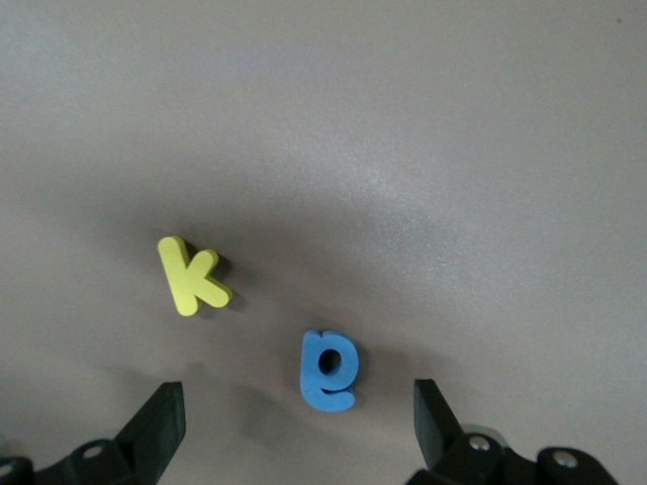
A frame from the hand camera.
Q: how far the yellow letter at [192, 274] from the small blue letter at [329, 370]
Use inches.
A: That's roughly 2.8 in.
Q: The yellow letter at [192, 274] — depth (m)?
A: The depth is 0.159 m.
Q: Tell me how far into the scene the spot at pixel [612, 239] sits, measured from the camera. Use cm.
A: Depth: 16.6 cm.
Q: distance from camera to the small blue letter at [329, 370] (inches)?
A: It's 6.6 in away.
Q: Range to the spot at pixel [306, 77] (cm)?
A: About 16.1 cm from the camera.
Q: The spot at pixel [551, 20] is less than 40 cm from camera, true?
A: yes
